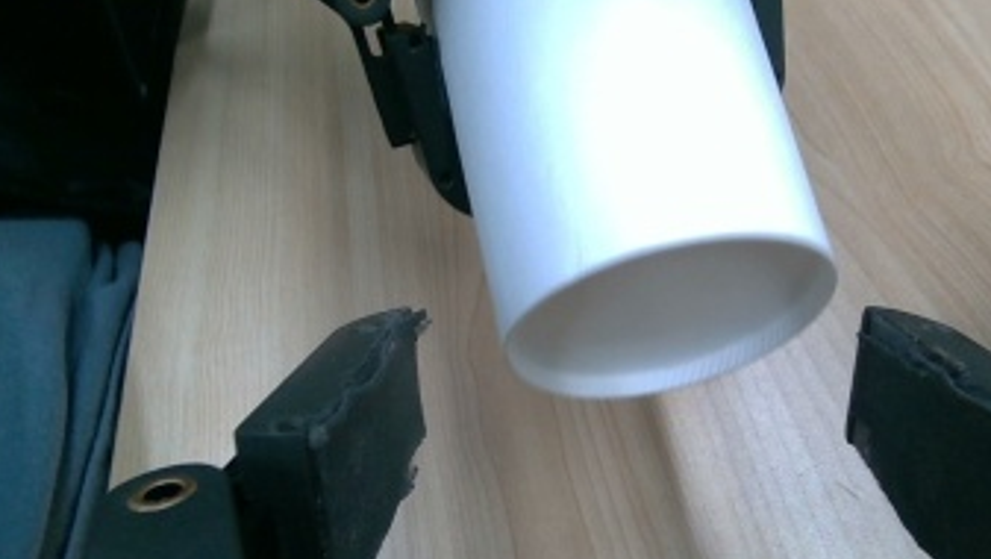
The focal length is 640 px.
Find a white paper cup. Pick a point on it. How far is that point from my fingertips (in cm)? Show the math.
Where the fingertips would meet: pixel (634, 351), depth ≈ 11.2 cm
White paper cup: pixel (657, 251), depth ≈ 8.9 cm
Forward = object depth - fingertip depth = 8.9 - 11.2 = -2.3 cm
Right of the fingertips ≈ 0.1 cm
Down from the fingertips ≈ -1.5 cm
Total distance = sqrt(forward^2 + right^2 + down^2) = sqrt((-2.3)^2 + 0.1^2 + (-1.5)^2) = 2.7 cm
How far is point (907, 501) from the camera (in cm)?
8.6
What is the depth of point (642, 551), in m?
0.166
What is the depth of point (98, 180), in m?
0.284
